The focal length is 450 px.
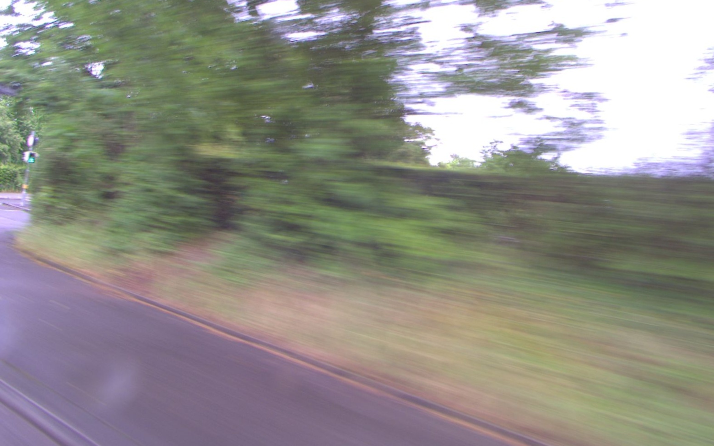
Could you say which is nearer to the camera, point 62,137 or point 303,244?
point 303,244

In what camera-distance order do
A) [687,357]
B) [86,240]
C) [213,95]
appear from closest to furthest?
[687,357]
[213,95]
[86,240]

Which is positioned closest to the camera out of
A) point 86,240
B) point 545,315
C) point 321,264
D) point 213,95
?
point 545,315

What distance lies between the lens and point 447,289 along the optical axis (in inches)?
191

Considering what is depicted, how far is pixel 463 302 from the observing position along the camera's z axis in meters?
4.67

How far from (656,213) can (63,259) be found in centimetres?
905

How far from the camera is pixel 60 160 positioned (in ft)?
32.5

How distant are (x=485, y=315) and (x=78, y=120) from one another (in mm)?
10283

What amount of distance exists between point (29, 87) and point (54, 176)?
2455mm

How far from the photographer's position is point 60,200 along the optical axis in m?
10.3

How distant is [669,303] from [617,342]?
86 centimetres

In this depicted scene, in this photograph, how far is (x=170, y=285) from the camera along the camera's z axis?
6.99m

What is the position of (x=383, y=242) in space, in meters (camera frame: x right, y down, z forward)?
(0.31, 0.23, 5.37)

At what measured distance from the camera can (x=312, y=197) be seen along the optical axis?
5818 mm

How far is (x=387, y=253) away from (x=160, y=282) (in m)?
3.35

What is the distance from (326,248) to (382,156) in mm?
1312

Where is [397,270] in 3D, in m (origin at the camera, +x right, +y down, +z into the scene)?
(0.47, 0.53, 5.28)

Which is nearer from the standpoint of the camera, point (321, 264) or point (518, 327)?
point (518, 327)

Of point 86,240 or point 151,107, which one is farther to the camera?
point 86,240

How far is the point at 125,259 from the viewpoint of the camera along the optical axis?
26.4 ft

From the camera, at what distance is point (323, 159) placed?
18.5 ft

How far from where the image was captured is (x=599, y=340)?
3.72 metres

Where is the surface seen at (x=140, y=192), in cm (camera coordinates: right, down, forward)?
(-386, -51, 823)
